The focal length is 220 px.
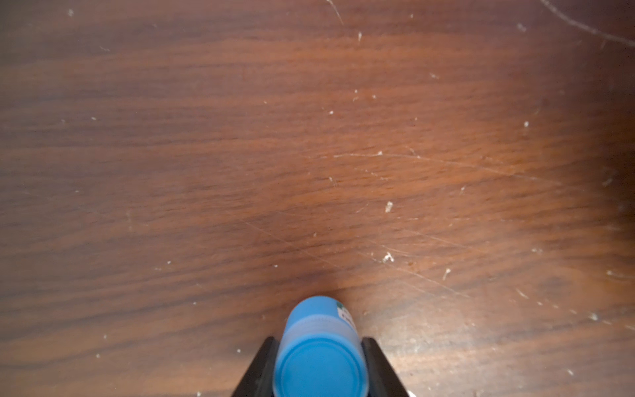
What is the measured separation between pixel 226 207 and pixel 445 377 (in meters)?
0.137

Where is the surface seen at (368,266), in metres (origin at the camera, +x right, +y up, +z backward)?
(0.026, -0.026, -0.111)

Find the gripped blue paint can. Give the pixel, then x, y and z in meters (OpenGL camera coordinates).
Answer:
(319, 361), at (0.001, -0.048, -0.076)

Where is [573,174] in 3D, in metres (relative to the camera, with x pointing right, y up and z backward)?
(0.129, 0.018, -0.112)

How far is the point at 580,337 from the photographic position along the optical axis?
0.114 m

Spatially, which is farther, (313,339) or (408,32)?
(408,32)

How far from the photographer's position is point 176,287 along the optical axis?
11.1cm

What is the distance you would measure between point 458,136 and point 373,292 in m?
0.084

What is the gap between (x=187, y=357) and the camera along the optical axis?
11.2 centimetres

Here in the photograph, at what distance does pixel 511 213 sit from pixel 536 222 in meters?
0.014

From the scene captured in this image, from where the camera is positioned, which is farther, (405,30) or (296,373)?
(405,30)

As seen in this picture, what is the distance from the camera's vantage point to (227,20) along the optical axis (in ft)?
0.356

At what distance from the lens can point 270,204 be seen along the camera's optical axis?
11.1 centimetres

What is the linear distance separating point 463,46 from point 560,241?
0.340 feet

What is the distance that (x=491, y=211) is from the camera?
4.41 inches

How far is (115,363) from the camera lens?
11.2cm

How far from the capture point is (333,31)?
109 mm
